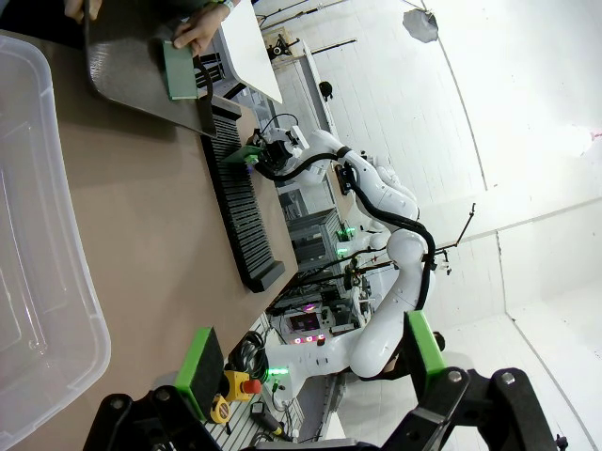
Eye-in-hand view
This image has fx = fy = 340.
Which is further into the scene, the studio lamp at (x=423, y=23) or the red emergency-stop button at (x=246, y=386)? Answer: The studio lamp.
Camera-to-spot at pixel (x=244, y=166) range? Answer: 0.90 m.
Of the spot at pixel (x=121, y=82) and the spot at pixel (x=490, y=179), which is a longer way from the camera? Answer: The spot at pixel (x=490, y=179).
Of the spot at pixel (x=339, y=308) and the spot at pixel (x=488, y=328), which lies nearer to the camera? Answer: The spot at pixel (x=339, y=308).
